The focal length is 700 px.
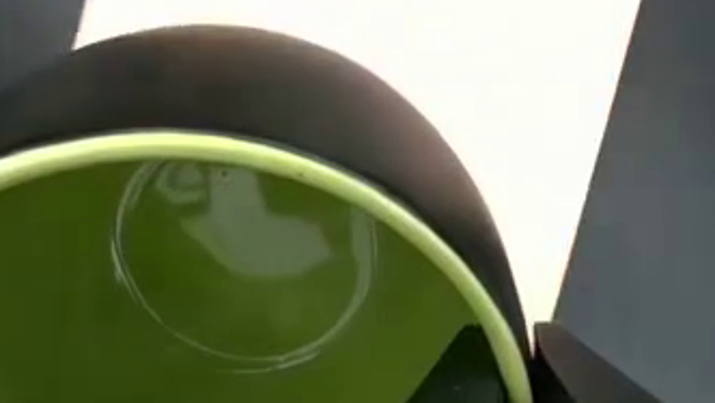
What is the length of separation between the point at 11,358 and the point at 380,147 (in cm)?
9.2

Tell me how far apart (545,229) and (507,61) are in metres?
0.063

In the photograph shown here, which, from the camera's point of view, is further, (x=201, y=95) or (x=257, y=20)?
(x=257, y=20)

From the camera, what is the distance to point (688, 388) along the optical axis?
289mm

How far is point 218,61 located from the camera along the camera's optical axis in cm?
10.6

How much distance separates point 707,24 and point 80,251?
267mm

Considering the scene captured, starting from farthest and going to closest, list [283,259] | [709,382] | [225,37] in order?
1. [709,382]
2. [283,259]
3. [225,37]

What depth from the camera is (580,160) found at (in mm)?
249

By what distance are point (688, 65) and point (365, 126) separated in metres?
0.247

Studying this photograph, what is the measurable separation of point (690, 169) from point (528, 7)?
0.356ft

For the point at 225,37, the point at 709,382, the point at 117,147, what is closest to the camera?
the point at 117,147

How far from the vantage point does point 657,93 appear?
29.4 centimetres

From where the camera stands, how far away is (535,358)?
9.0 cm

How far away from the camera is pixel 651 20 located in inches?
11.62

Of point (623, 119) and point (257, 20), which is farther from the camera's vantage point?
point (623, 119)

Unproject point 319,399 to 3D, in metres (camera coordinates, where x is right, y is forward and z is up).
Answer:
(-0.008, 0.163, -0.046)

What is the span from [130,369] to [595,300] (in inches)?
8.00

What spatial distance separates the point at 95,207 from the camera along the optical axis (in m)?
0.155

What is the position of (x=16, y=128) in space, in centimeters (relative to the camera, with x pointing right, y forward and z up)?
(-4.1, 9.0, 0.9)

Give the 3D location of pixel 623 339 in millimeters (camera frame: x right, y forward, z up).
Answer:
(117, 293, -60)

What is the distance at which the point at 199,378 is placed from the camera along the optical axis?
171mm

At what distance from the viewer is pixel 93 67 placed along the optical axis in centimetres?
10.7

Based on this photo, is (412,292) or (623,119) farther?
(623,119)
